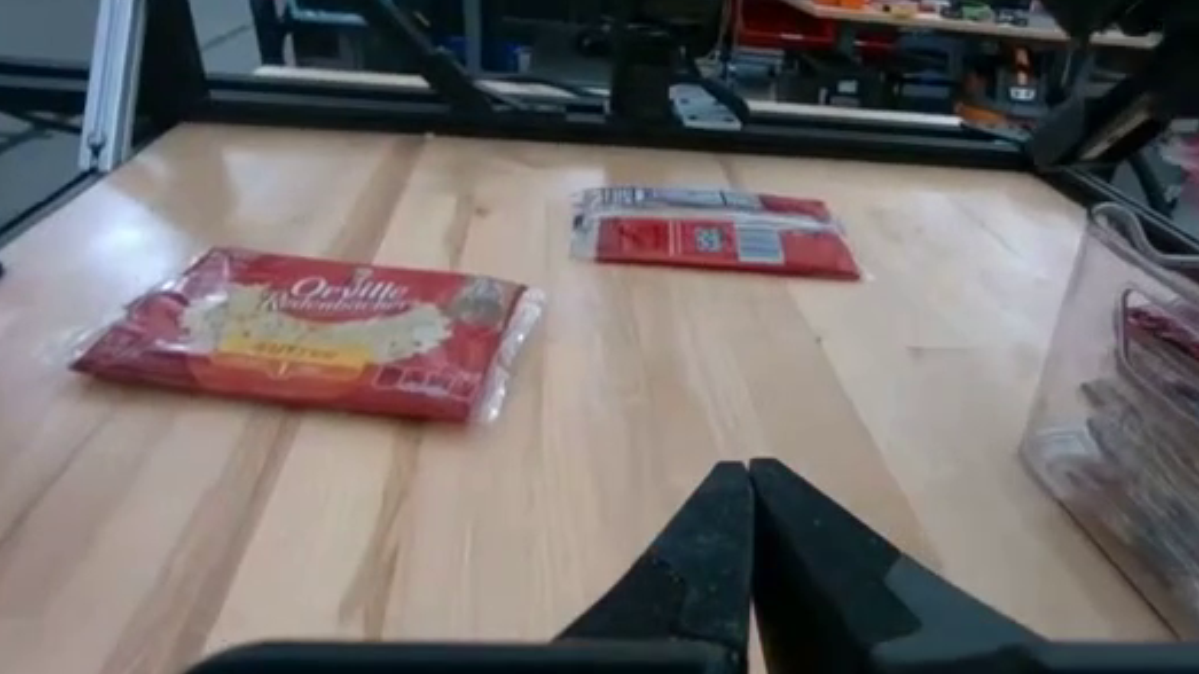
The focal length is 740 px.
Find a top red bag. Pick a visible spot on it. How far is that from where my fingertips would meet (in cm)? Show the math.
Where the fingertips would meet: pixel (741, 487), depth ≈ 10.9 cm
Top red bag: pixel (296, 331), depth ≈ 32.0 cm
Forward = object depth - fingertip depth = 32.0 - 10.9 = 21.1 cm
Right of the fingertips ≈ -17.2 cm
Down from the fingertips ≈ -3.2 cm
Distance = √(forward² + right² + down²) = √(21.1² + (-17.2)² + (-3.2)²) = 27.4 cm
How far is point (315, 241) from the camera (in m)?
0.41
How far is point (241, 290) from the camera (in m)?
0.34
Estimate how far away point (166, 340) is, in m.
0.30
